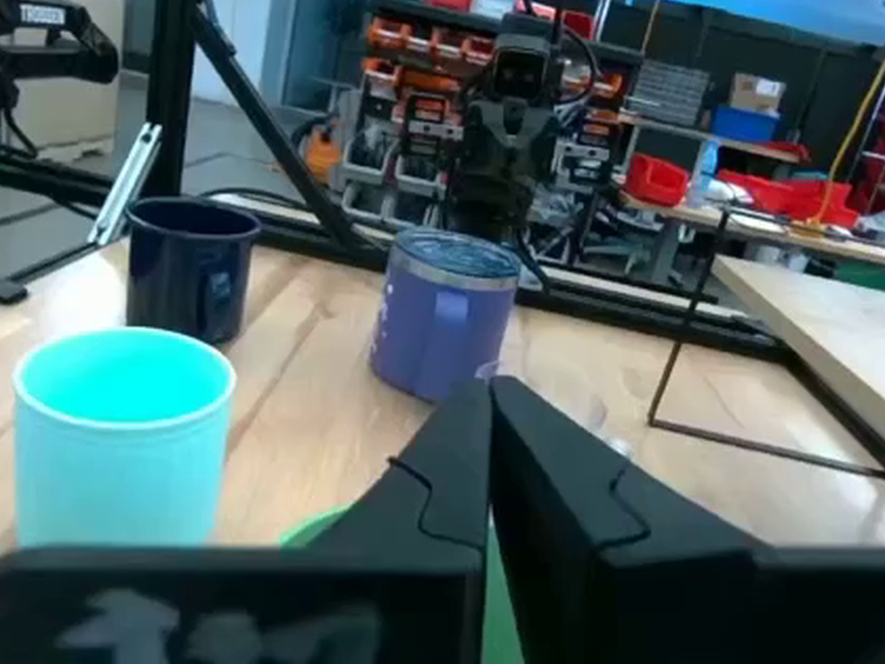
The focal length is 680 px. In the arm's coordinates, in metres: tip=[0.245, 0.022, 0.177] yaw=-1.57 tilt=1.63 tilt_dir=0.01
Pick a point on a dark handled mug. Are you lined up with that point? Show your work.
Dark handled mug: at (178, 260)
Spot straight below the gripper: below the image
Offset right in the image: about -0.160 m
Offset up in the image: about 0.362 m
Image right, in the arm's axes = (cos(yaw), sin(yaw)) = (cos(-1.57), sin(-1.57)) = (0.001, -1.000)
Image up, in the arm's axes = (-sin(yaw), cos(yaw)) = (1.000, 0.001)
Move = offset right * image right + offset up * image up = -0.160 * (0.001, -1.000) + 0.362 * (1.000, 0.001) = (0.362, 0.160) m
Goal = tip + move = (0.245, 0.022) + (0.362, 0.160) = (0.607, 0.182) m
Length of the move = sqrt(0.362^2 + 0.160^2) = 0.396 m
Lined up (within 0.02 m)? 0.396 >= 0.02, so no
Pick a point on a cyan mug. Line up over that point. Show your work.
Cyan mug: at (123, 388)
Spot straight below the gripper: below the image
Offset right in the image: about -0.129 m
Offset up in the image: about 0.194 m
Image right, in the arm's axes = (cos(yaw), sin(yaw)) = (cos(-1.57), sin(-1.57)) = (0.001, -1.000)
Image up, in the arm's axes = (-sin(yaw), cos(yaw)) = (1.000, 0.001)
Move = offset right * image right + offset up * image up = -0.129 * (0.001, -1.000) + 0.194 * (1.000, 0.001) = (0.194, 0.129) m
Goal = tip + move = (0.245, 0.022) + (0.194, 0.129) = (0.439, 0.151) m
Length of the move = sqrt(0.194^2 + 0.129^2) = 0.233 m
Lined up already (within 0.02 m)? 0.233 >= 0.02, so no
